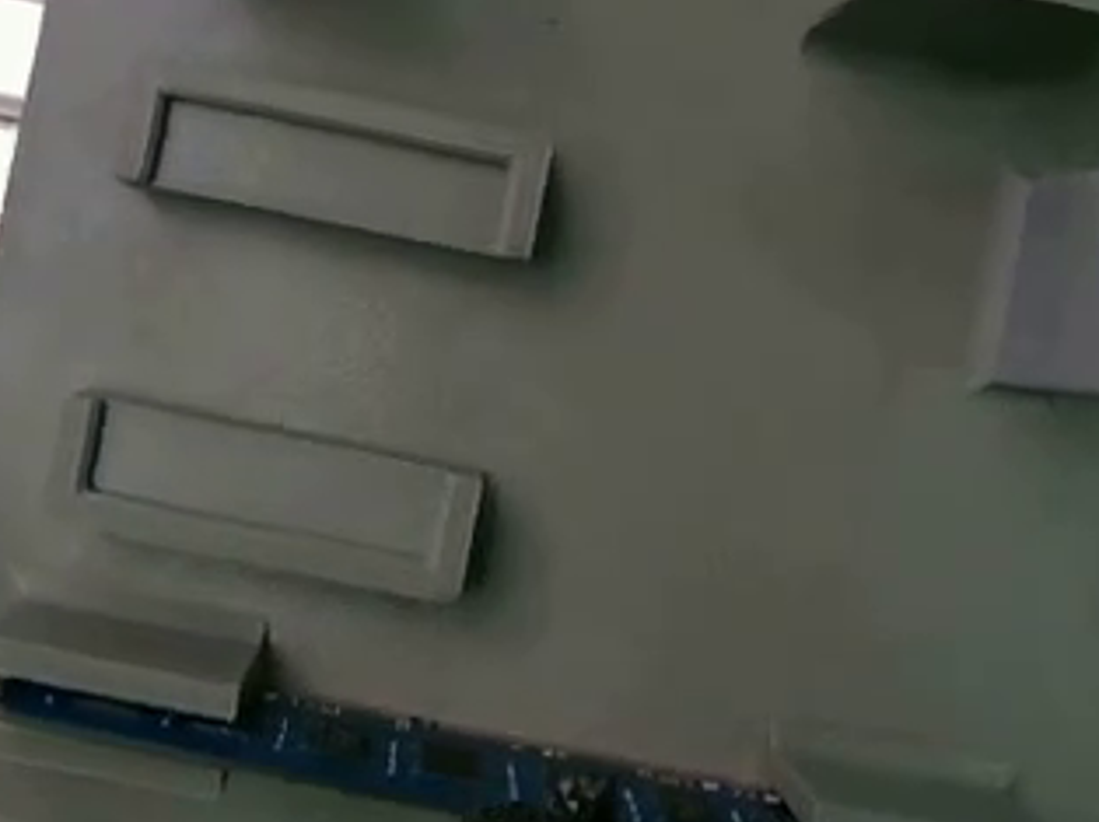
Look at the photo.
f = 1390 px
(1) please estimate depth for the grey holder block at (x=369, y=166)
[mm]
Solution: 190 millimetres from the camera.
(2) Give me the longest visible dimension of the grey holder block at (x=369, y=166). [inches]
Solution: I'd guess 2.2 inches.
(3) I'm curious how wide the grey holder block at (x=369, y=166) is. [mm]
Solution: 17 millimetres
